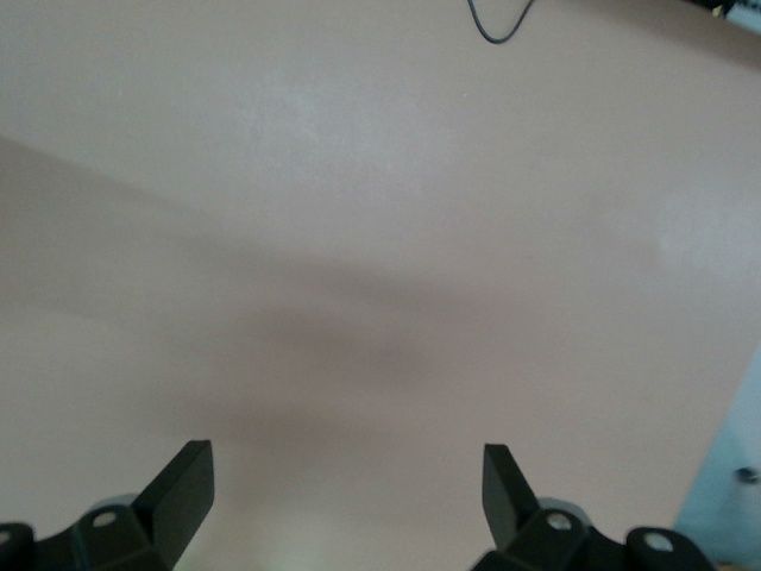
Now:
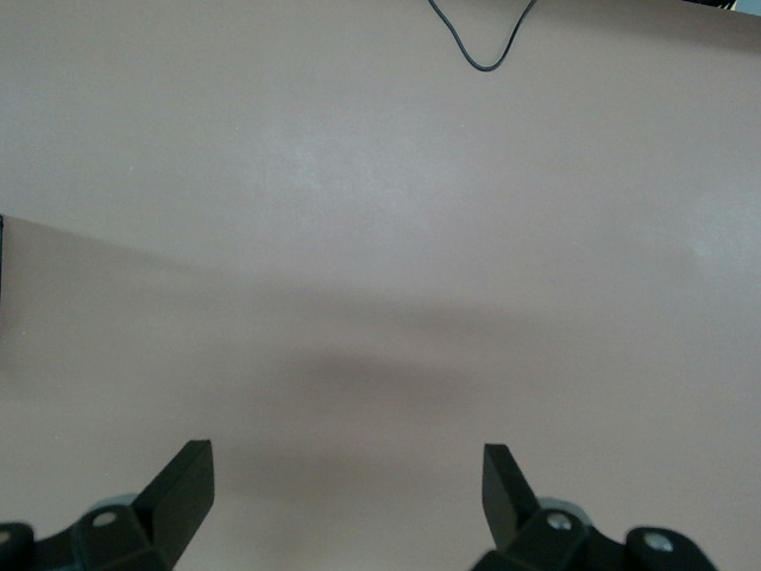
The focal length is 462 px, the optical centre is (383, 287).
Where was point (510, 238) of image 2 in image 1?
[497, 211]
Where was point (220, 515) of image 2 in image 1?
hidden
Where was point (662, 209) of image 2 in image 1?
[638, 201]
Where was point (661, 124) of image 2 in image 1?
[649, 119]
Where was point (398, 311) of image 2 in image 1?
[383, 270]
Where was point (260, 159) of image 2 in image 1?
[260, 102]
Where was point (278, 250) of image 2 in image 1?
[270, 197]
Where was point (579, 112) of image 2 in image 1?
[577, 97]
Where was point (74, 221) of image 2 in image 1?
[52, 142]
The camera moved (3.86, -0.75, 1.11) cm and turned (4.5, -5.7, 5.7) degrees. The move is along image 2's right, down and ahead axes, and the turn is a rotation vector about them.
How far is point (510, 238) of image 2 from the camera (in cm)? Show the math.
Same point in image 1: (497, 211)
Lens distortion: small
Corrected for the turn = (497, 211) rotated by (-4.5, 5.7, -5.7) degrees = (539, 233)
Disparity in x = 539 - 510 = 29 px
Pixels from centre = 539 - 383 = 156 px
Depth = (focal length × move right - pixels from centre × move ahead) / disparity = (462 × 3.86 - 156 × 1.11) / 29 = (1783.32 - 173.16) / 29 = 1610.16 / 29 = 55.5 cm
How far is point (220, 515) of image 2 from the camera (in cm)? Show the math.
Same point in image 1: hidden, so can't triangulate
Estimated depth ≈ 59.6 cm
